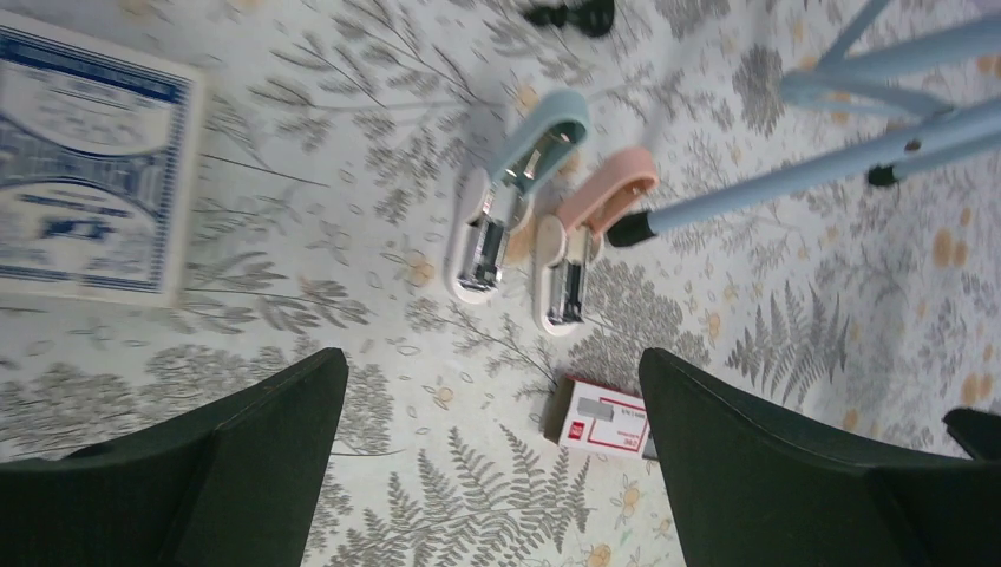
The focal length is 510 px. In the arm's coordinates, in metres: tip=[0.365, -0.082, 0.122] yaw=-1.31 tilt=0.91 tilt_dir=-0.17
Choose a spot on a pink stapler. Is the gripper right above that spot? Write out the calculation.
Pink stapler: at (623, 180)
Where the gripper would land: (388, 313)
Gap right in the picture ≈ 0.086 m
Gap up in the picture ≈ 0.062 m
Picture right, in the arm's axes = (cos(yaw), sin(yaw)) = (cos(-1.31), sin(-1.31)) = (0.258, -0.966)
Picture up, in the arm's axes = (-sin(yaw), cos(yaw)) = (0.966, 0.258)
Move = gap right × picture right + gap up × picture up = 0.086 × (0.258, -0.966) + 0.062 × (0.966, 0.258) = (0.082, -0.067) m
Target = tip + move = (0.365, -0.082) + (0.082, -0.067) = (0.447, -0.149) m
Length of the move = √(0.082² + (-0.067)²) = 0.106 m
Lined up (within 0.02 m)? 0.106 ≥ 0.02, so no
